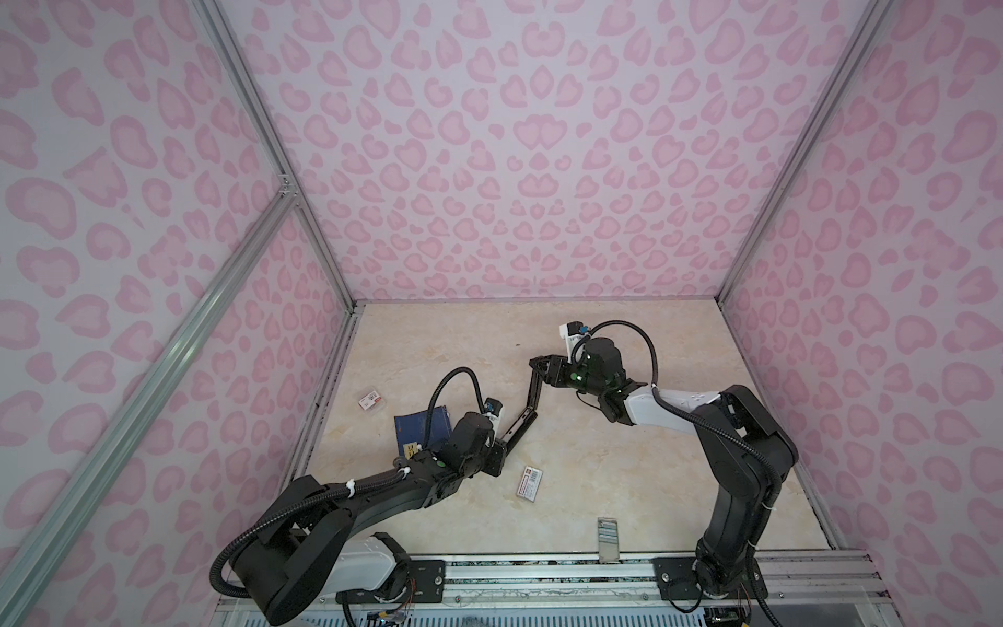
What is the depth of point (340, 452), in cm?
91.9
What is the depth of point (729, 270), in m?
1.19
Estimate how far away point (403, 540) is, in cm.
80.2
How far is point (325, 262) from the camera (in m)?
1.10
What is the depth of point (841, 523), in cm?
84.8
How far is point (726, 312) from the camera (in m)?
1.26
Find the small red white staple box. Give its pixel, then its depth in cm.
(371, 399), 97.2 cm
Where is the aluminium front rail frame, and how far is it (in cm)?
(499, 592), 73.8 cm
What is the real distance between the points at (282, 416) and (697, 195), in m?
1.17
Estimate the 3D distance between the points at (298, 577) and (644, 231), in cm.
104.4
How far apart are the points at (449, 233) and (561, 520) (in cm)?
77.2
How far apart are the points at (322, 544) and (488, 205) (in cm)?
83.2
